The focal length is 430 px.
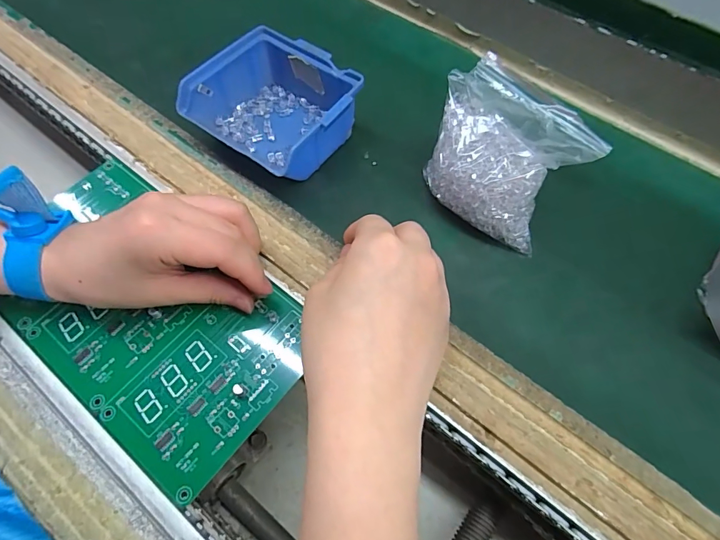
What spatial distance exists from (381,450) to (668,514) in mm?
167

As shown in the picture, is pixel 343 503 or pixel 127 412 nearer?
pixel 343 503

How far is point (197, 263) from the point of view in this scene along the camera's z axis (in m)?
0.234

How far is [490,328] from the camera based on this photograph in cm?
26.7

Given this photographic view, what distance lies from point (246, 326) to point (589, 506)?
216 mm

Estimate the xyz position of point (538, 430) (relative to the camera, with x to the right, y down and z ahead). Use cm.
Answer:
(9.9, 8.9, 24.0)

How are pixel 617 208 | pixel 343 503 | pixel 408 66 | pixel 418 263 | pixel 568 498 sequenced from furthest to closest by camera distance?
pixel 408 66 → pixel 617 208 → pixel 568 498 → pixel 418 263 → pixel 343 503

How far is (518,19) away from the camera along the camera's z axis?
344 mm

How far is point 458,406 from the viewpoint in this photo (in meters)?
0.248

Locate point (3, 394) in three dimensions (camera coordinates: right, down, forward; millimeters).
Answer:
(-202, 71, 245)

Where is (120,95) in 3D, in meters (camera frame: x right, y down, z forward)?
(-0.194, -0.141, 0.350)

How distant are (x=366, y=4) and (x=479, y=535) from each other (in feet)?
1.503

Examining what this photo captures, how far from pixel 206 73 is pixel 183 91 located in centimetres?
2.0

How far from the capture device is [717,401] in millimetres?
249

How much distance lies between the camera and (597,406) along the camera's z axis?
246 mm

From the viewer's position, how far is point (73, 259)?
0.788 feet

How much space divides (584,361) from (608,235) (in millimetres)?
94

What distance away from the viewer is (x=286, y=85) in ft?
1.141

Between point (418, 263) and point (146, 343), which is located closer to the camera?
point (418, 263)

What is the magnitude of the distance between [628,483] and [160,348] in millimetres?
277

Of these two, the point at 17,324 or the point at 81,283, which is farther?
the point at 17,324

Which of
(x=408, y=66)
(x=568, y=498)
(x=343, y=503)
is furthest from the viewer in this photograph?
(x=408, y=66)

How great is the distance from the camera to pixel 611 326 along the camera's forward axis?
0.271 meters
